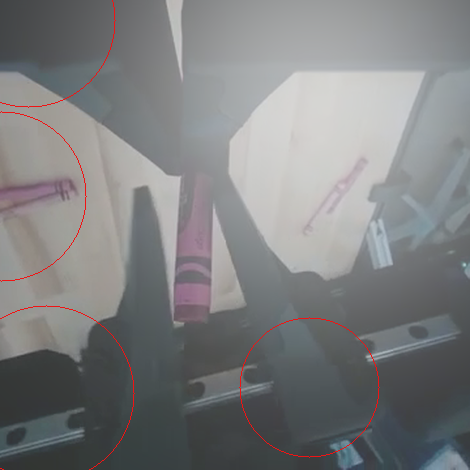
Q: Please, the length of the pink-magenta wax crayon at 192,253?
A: 3.5 cm
